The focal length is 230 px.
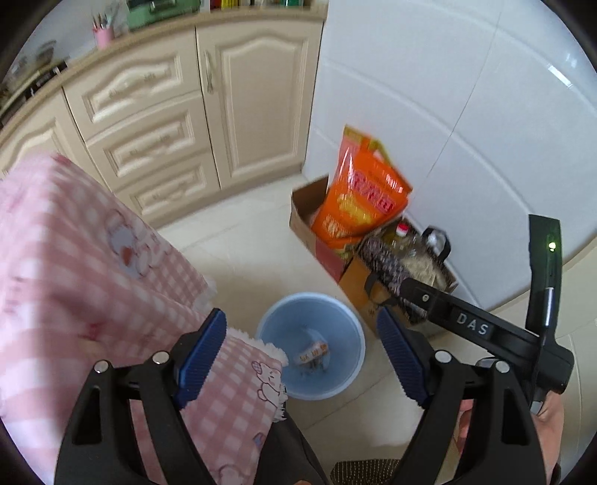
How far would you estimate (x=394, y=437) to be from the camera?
0.551 metres

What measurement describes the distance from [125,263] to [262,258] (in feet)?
2.255

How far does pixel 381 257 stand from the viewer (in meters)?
0.562

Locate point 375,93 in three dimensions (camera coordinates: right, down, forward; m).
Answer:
(0.210, -0.441, 0.513)

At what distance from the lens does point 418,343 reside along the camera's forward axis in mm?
79

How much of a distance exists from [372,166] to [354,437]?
2.861ft

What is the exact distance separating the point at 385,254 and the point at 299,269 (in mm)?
374

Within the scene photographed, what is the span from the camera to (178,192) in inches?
30.48

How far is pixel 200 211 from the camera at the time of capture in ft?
3.058

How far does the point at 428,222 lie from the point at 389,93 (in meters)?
0.377

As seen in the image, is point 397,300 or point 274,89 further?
point 274,89

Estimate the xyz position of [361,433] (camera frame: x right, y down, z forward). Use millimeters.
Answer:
(201, 610, 563)

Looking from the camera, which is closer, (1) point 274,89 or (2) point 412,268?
(2) point 412,268

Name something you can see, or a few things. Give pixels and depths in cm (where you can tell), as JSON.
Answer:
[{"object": "open cardboard box", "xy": [310, 220]}, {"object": "trash", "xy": [312, 353], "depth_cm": 63.9}, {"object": "pink checked tablecloth", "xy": [75, 261]}, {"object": "light blue bin", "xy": [338, 325], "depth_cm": 57.8}]

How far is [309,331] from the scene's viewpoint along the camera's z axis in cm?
68.5

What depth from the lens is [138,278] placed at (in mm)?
197

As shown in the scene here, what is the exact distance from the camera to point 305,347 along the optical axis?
0.660 m

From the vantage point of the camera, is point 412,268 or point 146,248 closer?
point 146,248
